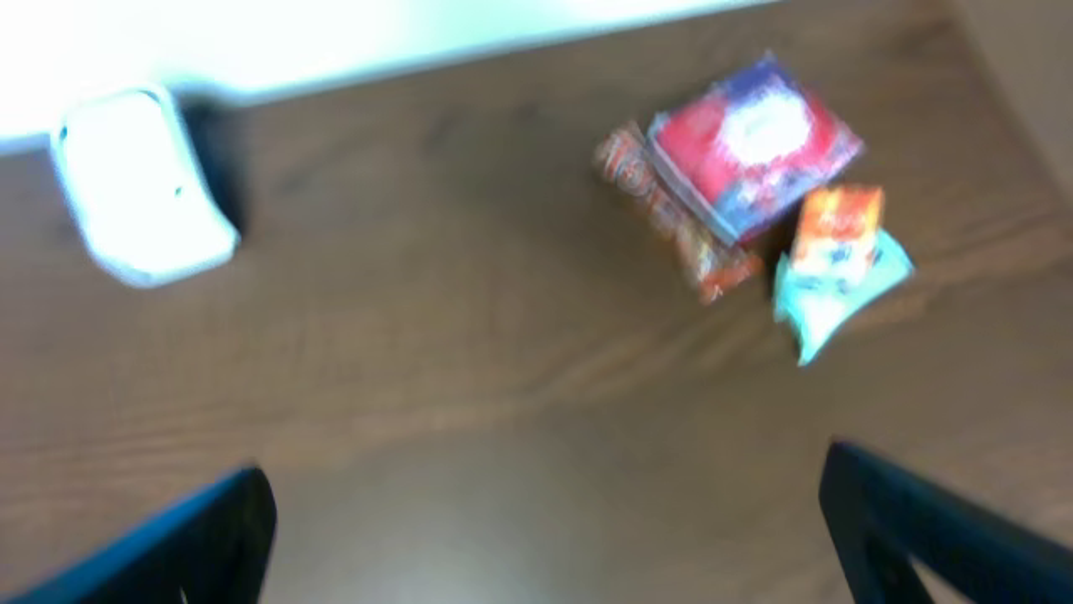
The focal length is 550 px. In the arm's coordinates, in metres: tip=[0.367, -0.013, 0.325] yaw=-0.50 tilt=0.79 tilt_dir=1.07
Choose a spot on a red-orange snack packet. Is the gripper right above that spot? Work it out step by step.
Red-orange snack packet: at (721, 265)
Going straight down, the gripper lands at: (529, 503)
Offset right in the image: about 0.156 m
Offset up in the image: about 0.183 m
Image right, in the arm's axes = (cos(yaw), sin(yaw)) = (cos(-0.50), sin(-0.50)) = (0.878, -0.479)
Image up, in the arm's axes = (-sin(yaw), cos(yaw)) = (0.479, 0.878)
Move = offset right * image right + offset up * image up = 0.156 * (0.878, -0.479) + 0.183 * (0.479, 0.878) = (0.225, 0.086) m
Goal = tip + move = (0.367, -0.013) + (0.225, 0.086) = (0.592, 0.073) m
Distance to move = sqrt(0.225^2 + 0.086^2) = 0.241 m
Lined up (within 0.02 m)? 0.241 >= 0.02, so no
